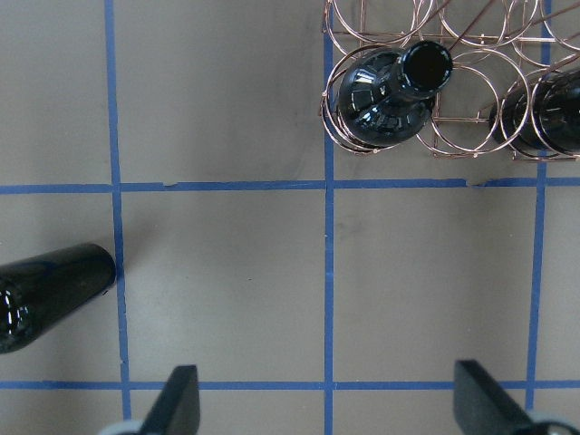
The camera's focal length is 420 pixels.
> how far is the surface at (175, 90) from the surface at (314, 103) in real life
~6.2 inches
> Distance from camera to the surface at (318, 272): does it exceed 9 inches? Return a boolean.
true
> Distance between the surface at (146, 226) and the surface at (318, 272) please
~8.2 inches
